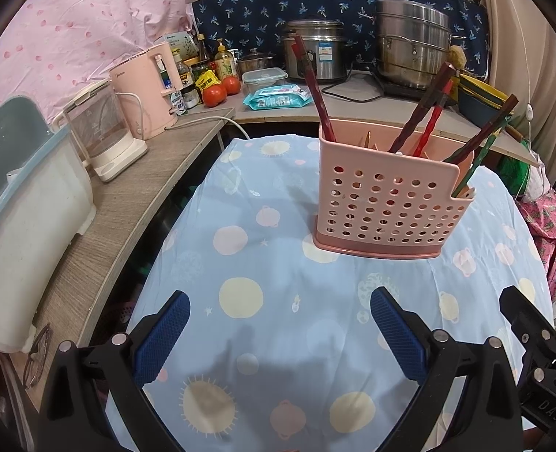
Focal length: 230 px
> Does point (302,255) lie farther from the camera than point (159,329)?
yes
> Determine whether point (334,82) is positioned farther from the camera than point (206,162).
yes
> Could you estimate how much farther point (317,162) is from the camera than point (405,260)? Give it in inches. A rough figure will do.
6 in
